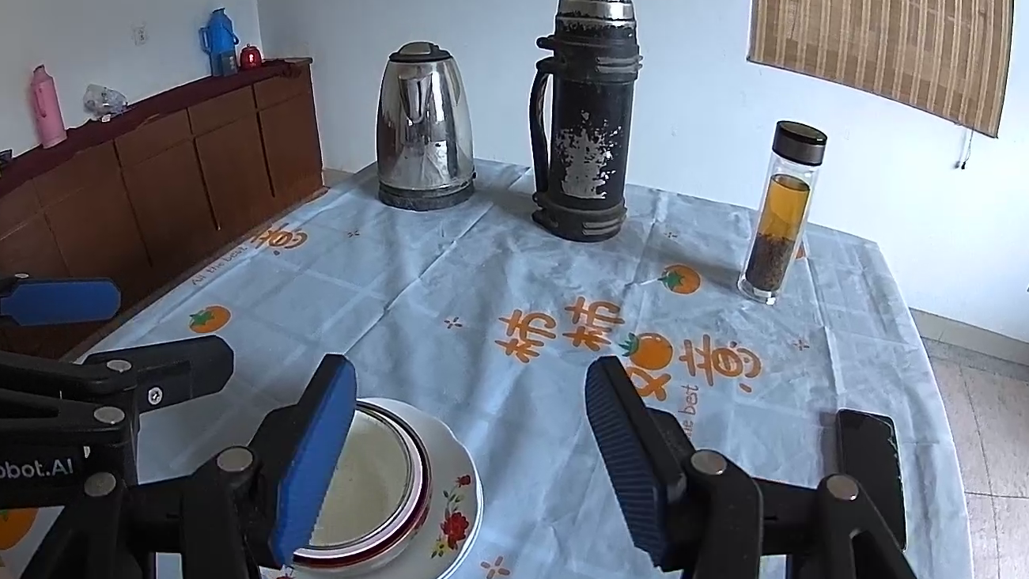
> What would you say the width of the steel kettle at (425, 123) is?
0.146 m.
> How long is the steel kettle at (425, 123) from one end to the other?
0.262 m.
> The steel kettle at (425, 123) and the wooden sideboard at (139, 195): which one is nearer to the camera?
The steel kettle.
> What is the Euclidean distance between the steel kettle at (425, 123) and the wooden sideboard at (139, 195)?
1.713 m.
